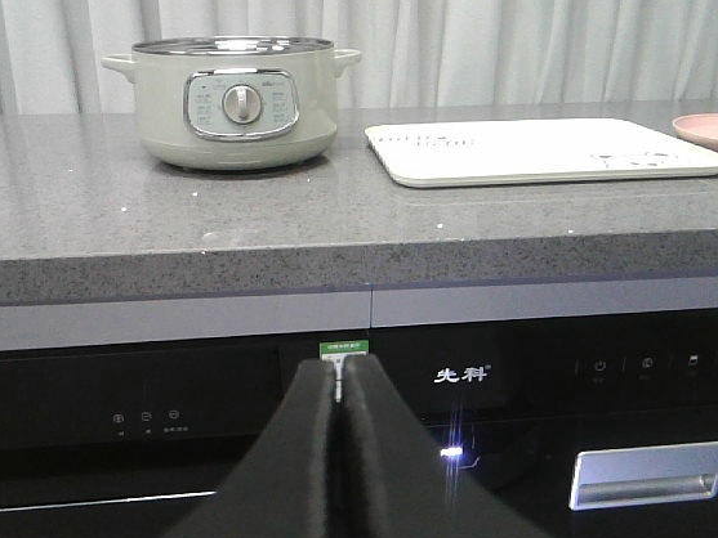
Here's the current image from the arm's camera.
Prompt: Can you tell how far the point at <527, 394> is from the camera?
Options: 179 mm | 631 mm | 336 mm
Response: 631 mm

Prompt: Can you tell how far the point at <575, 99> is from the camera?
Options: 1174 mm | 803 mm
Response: 1174 mm

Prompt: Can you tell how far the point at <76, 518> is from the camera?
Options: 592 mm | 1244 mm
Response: 592 mm

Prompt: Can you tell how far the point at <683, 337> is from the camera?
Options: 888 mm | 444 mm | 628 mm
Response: 628 mm

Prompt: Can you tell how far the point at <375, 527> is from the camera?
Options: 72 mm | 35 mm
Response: 72 mm

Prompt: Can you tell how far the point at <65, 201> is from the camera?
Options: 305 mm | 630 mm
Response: 630 mm

